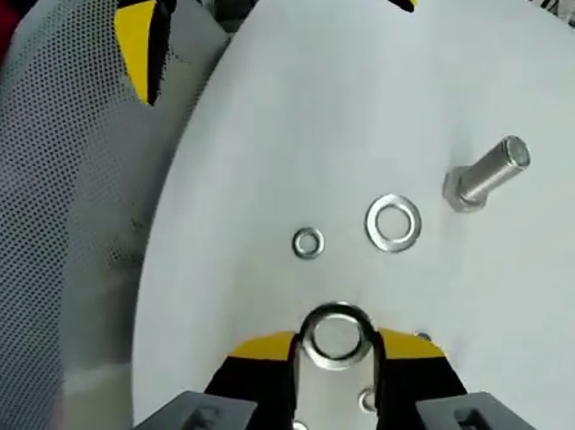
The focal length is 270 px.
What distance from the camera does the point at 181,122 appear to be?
0.22m

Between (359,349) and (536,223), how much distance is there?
16.8 centimetres

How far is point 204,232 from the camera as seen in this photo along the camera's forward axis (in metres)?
0.18

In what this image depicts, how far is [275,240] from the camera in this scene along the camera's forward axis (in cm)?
16.9

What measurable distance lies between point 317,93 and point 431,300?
6.53 inches

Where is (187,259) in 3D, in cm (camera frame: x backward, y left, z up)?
(-17.5, 6.8, -3.0)

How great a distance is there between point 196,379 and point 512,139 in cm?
23.6

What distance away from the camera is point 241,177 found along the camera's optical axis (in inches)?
7.17

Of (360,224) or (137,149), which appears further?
(137,149)

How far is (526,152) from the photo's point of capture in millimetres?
94

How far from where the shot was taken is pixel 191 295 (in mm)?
169

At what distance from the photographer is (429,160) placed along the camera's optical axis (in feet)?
0.55

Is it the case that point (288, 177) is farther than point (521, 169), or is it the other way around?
point (288, 177)

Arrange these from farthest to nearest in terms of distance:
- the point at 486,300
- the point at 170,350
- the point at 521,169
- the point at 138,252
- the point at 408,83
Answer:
the point at 138,252, the point at 408,83, the point at 170,350, the point at 486,300, the point at 521,169

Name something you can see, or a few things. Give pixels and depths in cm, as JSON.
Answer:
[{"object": "big washer", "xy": [335, 308], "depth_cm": 12.7}]

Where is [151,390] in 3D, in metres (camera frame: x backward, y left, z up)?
(-0.157, 0.108, -0.130)

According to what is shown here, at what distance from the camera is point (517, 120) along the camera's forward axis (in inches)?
6.47

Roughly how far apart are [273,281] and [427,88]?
18.6cm
